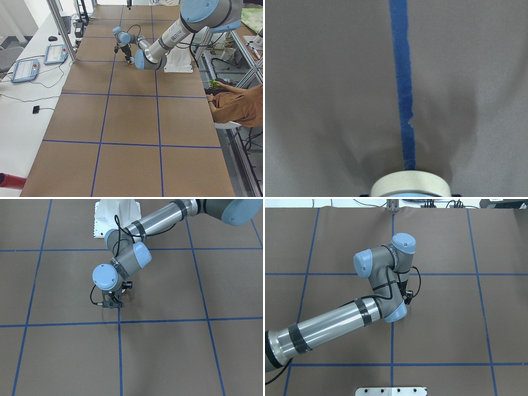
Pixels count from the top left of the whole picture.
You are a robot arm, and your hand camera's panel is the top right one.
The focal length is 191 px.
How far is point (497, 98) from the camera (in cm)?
12.7
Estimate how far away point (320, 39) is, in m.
0.121
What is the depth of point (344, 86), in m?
0.133
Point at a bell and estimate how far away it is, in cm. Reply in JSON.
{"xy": [408, 186], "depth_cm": 12.1}
